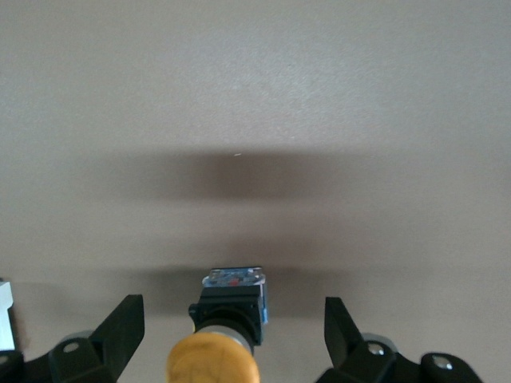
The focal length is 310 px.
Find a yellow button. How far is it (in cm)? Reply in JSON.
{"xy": [215, 357], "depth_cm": 11.8}
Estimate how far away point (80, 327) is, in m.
0.21
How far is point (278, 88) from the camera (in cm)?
17.6
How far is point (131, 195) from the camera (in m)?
0.19
